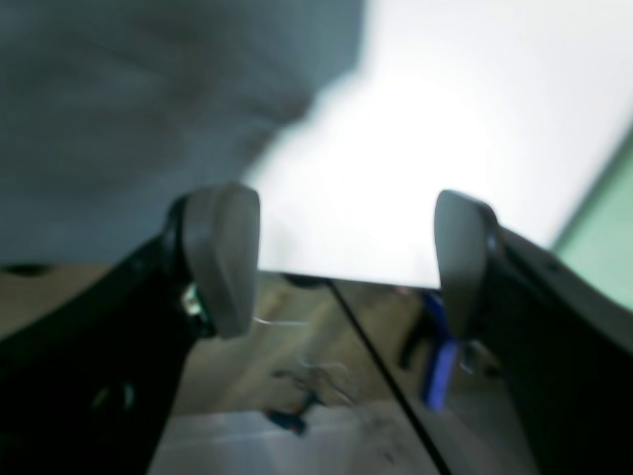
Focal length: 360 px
**Please tell me the depth of pixel x=436, y=356 as seen from the camera. Report lengths in centimeters. Just the number.**
32.8

**If you measured straight from pixel x=537, y=346 to pixel x=194, y=416 with a ruler, what would you get? Report lengths in centimeters. Just the number.**
143.0

**Determine whether pixel x=537, y=346 is positioned at a distance of less than 3 centimeters from the camera.**
no

